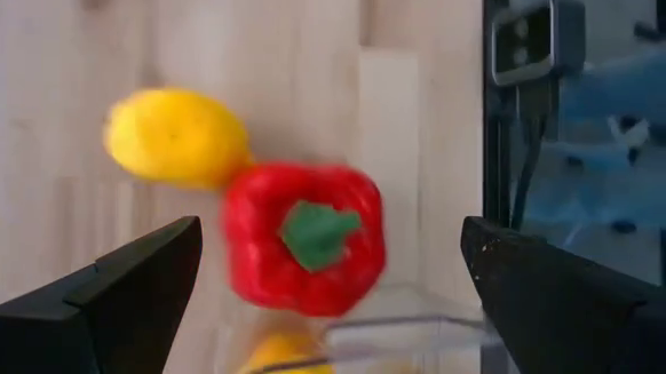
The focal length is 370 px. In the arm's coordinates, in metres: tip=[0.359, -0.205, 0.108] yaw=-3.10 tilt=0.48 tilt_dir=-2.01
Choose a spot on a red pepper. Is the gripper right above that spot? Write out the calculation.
Red pepper: pixel (302, 235)
Going straight down, the gripper lands at: (302, 225)
Offset right in the picture ≈ 0.000 m
Offset up in the picture ≈ -0.004 m
Picture right, in the arm's axes = (cos(yaw), sin(yaw)) = (cos(-3.10), sin(-3.10)) = (-0.999, -0.042)
Picture up, in the arm's axes = (-sin(yaw), cos(yaw)) = (0.042, -0.999)
Move = offset right × picture right + offset up × picture up = 0.000 × (-0.999, -0.042) + (-0.004) × (0.042, -0.999) = (0.000, 0.004) m
Target = tip + move = (0.359, -0.205) + (0.000, 0.004) = (0.359, -0.201) m
Distance to move = √(0.000² + 0.004²) = 0.004 m
Lined up (within 0.02 m)? 0.004 < 0.02, so yes
